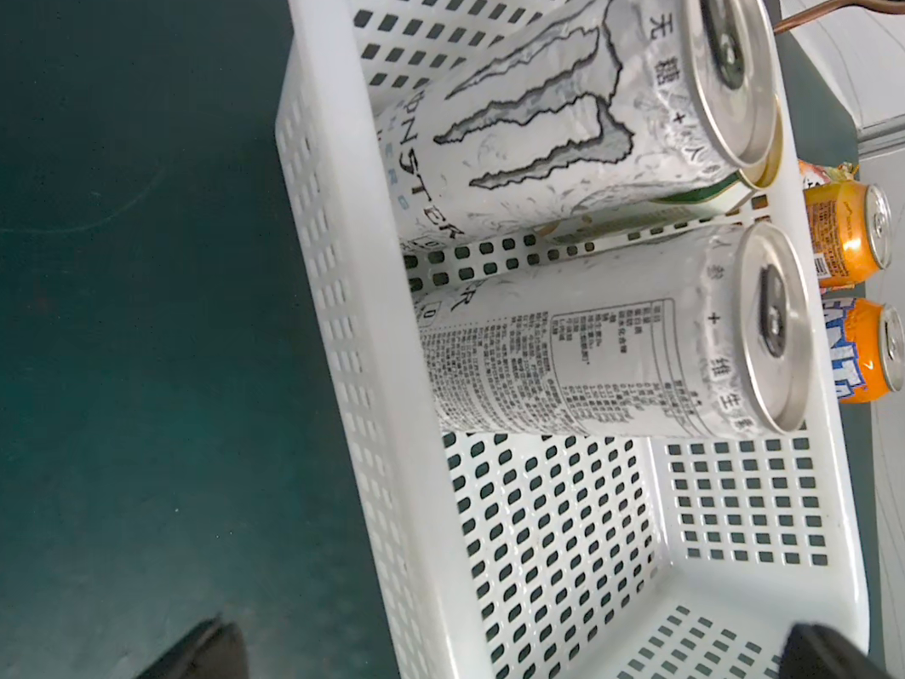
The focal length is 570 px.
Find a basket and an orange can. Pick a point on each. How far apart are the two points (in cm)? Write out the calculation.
Basket: pixel (600, 574), depth ≈ 31.0 cm
Orange can: pixel (861, 325), depth ≈ 35.2 cm
Gap across the image ≈ 20.9 cm
Depth gap = 35.2 - 31.0 = 4.2 cm
Distance = sqrt(gap across the image^2 + depth gap^2) = sqrt(20.9^2 + 4.2^2) = 21.3 cm
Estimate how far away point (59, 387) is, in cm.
16.2
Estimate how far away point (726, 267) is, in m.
0.141
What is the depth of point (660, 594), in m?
0.345
